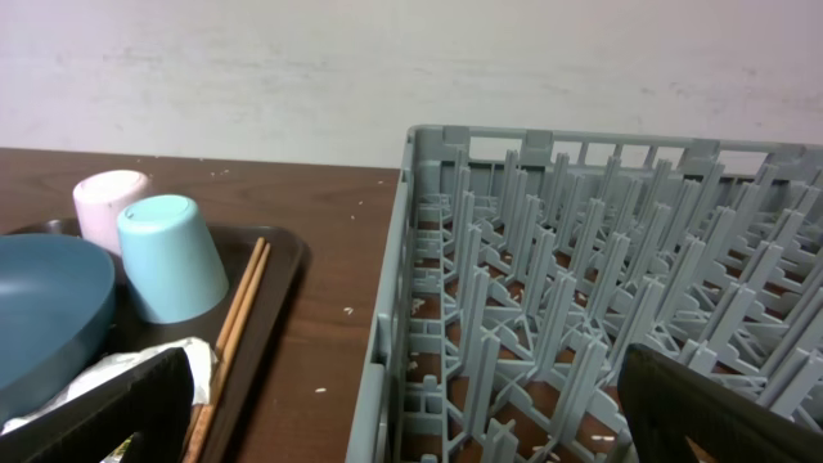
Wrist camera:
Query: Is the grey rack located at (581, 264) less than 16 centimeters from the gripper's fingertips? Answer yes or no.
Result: No
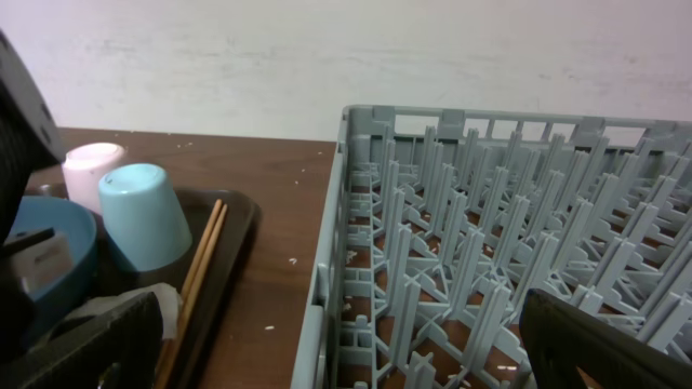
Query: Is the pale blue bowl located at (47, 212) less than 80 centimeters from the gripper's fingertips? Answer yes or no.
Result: Yes
